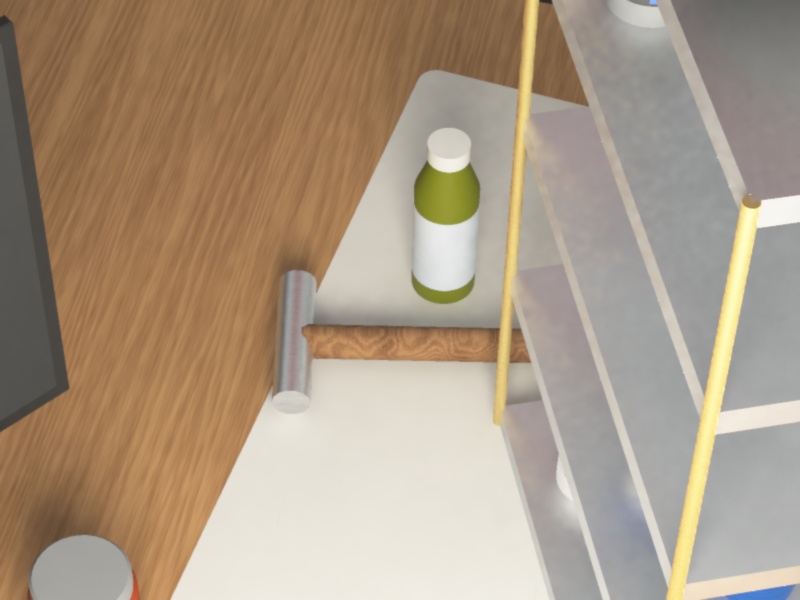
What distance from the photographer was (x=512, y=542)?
1540 millimetres

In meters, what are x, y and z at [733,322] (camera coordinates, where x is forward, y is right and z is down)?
(0.996, 0.144, 0.010)

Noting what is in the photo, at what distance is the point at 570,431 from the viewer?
1.401m

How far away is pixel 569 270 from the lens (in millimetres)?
1307

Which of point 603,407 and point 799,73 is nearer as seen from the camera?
point 799,73

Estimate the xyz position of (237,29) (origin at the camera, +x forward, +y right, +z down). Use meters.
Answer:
(1.859, -0.131, -0.219)

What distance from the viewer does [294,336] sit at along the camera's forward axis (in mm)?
1618

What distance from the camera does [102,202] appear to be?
1735mm

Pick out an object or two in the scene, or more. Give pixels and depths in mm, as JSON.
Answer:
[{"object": "bottle", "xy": [445, 220], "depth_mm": 1605}]

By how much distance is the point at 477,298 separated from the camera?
1.678 m

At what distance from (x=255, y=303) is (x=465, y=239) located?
16.5 centimetres

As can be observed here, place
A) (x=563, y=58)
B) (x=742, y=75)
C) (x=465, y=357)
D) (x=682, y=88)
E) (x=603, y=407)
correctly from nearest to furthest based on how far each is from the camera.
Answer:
(x=742, y=75) < (x=682, y=88) < (x=603, y=407) < (x=465, y=357) < (x=563, y=58)

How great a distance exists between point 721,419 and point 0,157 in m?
0.435

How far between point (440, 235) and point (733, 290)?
64.9 centimetres

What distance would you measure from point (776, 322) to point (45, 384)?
1.680 ft

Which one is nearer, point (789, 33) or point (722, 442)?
point (789, 33)

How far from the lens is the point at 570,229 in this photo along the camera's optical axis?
4.316ft

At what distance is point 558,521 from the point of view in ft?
5.025
